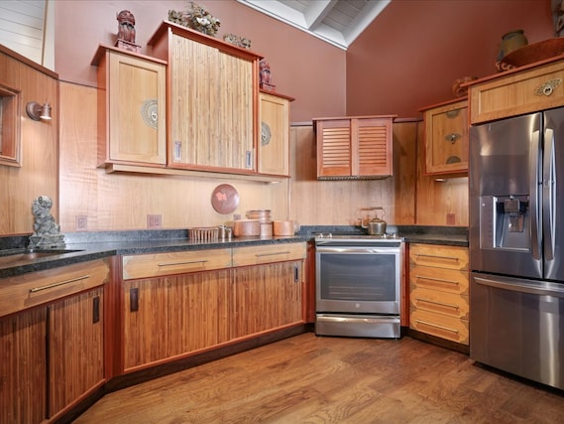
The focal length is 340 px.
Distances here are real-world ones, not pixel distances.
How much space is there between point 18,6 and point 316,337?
11.5 ft

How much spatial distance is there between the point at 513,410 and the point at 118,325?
7.94 ft

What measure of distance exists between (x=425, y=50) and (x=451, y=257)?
244cm

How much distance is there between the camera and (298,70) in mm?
4120

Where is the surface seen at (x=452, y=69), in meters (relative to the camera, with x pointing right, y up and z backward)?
(1.79, 1.50, -3.64)

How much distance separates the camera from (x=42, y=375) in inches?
66.5

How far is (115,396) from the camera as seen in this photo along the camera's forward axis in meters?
2.13

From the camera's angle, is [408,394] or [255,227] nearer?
[408,394]

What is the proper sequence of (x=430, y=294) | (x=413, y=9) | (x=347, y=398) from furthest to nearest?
(x=413, y=9) → (x=430, y=294) → (x=347, y=398)

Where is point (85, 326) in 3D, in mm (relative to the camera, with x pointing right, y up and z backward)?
(-1127, -654, -1960)

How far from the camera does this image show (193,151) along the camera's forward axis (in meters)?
2.77

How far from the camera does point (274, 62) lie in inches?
154

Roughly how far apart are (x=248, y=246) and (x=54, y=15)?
2.27 metres

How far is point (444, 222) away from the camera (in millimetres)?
3405

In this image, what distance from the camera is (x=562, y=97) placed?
217cm

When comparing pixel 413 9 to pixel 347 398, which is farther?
pixel 413 9

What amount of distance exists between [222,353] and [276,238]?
1.02m

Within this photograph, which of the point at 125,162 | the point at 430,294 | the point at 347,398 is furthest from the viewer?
the point at 430,294

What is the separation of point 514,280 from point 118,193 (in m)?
2.99

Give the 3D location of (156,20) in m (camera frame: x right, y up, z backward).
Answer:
(-1.11, 1.69, -3.02)

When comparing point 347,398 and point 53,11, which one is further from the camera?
point 53,11

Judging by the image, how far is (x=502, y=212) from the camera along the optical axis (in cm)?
242

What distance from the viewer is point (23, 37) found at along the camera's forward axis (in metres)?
2.49
